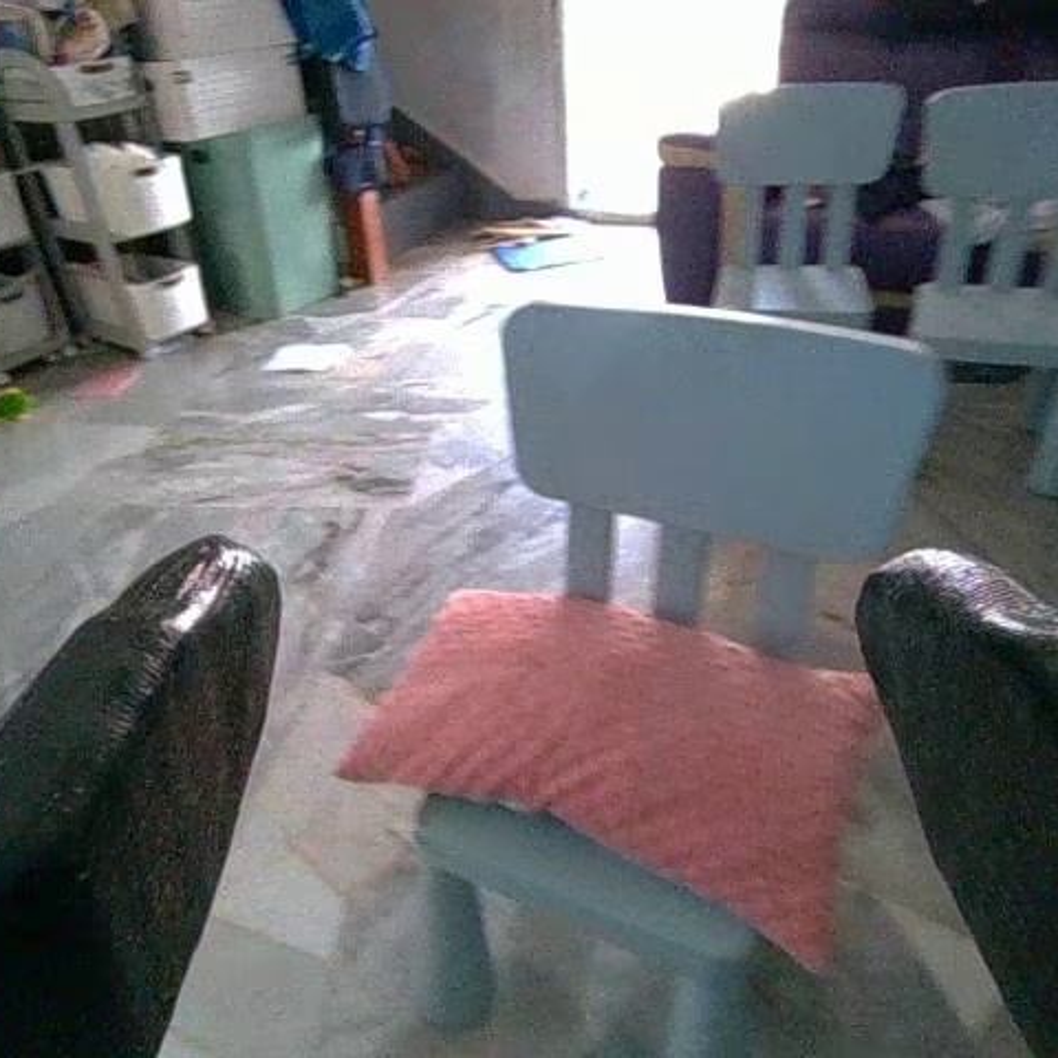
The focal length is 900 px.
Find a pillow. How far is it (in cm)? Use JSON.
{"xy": [642, 741], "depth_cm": 68.5}
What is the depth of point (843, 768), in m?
0.663
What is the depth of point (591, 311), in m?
0.731
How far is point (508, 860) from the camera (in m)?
0.693
